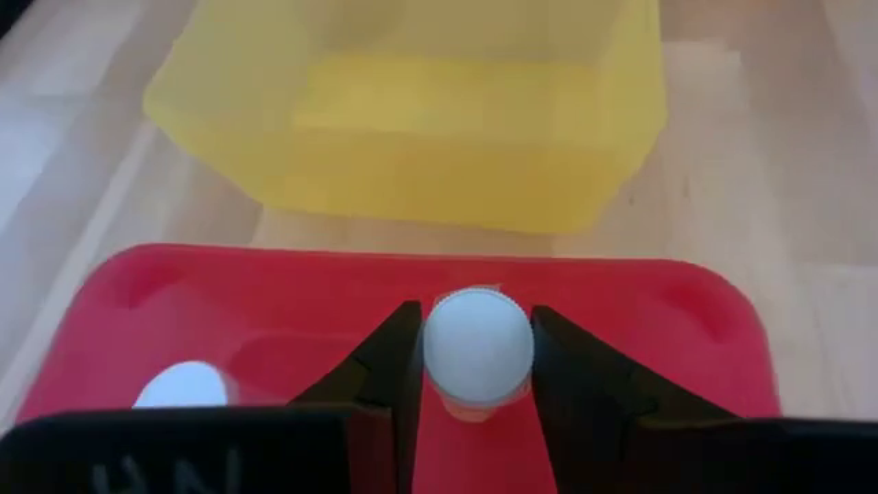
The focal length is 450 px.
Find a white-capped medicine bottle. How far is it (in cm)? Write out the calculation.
Position in the image: (478, 342)
Edges: (448, 295), (509, 403)
Size in the image = √((509 - 448)² + (403 - 295)²) = 124 px
Physical size ≈ 2.7 cm
Depth = focal length · physical size / size in the image = 450 · 2.7 / 124 = 9.8 cm
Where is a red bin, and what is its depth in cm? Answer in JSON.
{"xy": [275, 309], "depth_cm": 16.1}
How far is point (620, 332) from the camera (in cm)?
14.5
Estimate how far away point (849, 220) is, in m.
0.182
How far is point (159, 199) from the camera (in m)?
0.229
